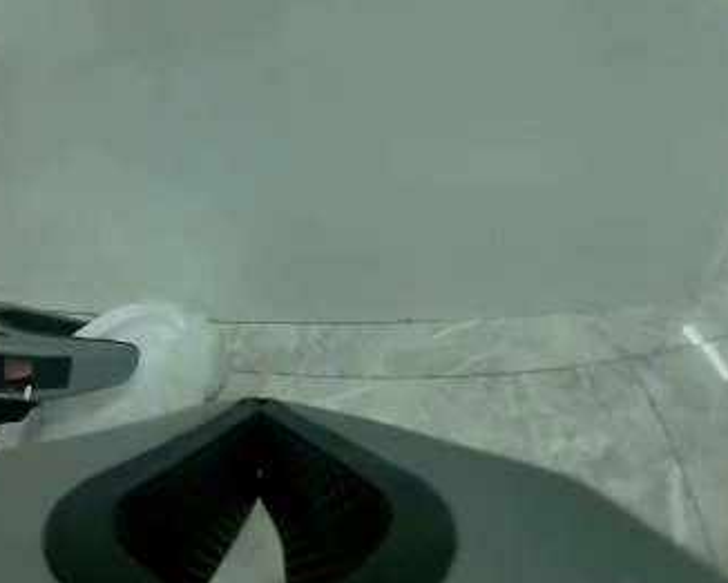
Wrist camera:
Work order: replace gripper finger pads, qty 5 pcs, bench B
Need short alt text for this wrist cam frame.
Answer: Gripper facing a plain grey-green surface above marbled tiles
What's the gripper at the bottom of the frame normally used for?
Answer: It's used to grasp and hold objects so they can be picked up or moved.
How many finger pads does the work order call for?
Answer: The work order calls for 5 finger pads.
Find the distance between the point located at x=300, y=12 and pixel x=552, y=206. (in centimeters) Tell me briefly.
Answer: 22.9 centimeters
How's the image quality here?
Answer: Soft and hazy, with a greenish tint
